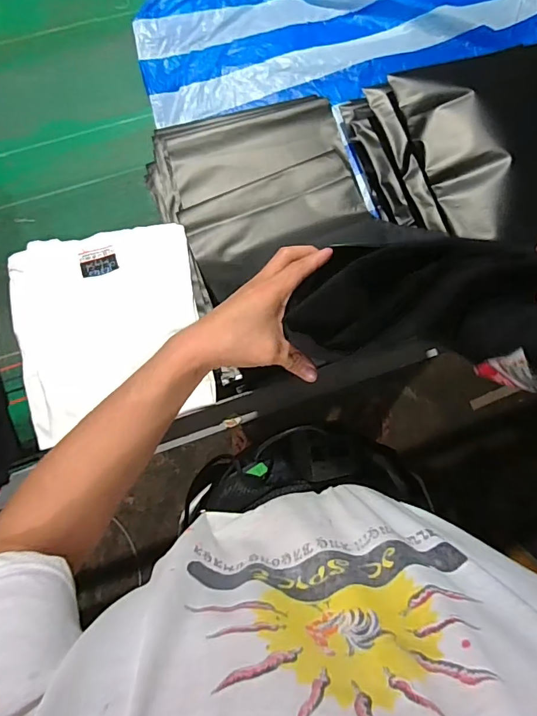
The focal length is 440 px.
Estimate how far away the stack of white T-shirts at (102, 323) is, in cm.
59.4
